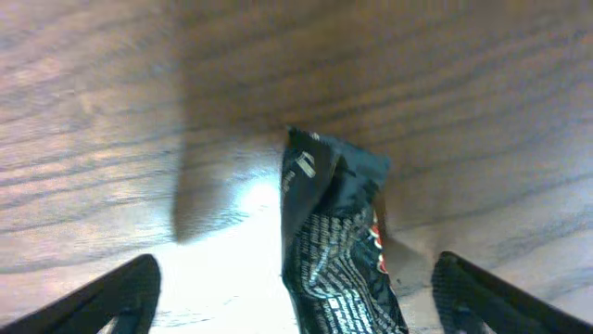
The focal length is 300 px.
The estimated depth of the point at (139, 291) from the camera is 0.084 m.
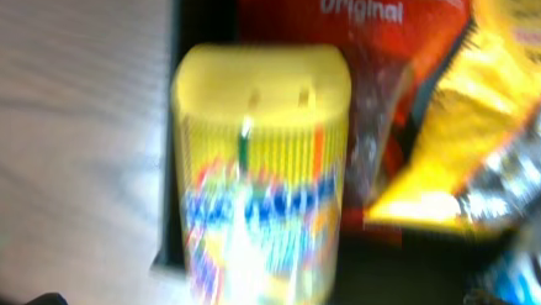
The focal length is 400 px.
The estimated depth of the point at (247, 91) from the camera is 0.109 m.
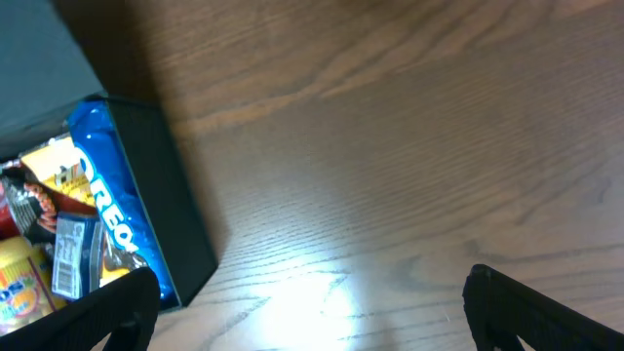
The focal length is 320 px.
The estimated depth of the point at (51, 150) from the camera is 0.286 m.
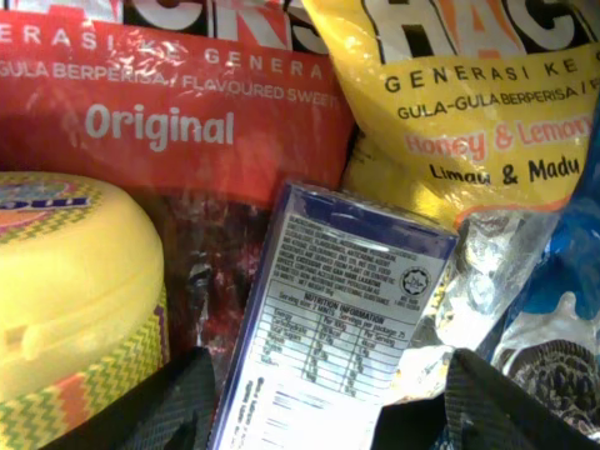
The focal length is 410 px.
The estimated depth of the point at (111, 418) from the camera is 0.064 m.
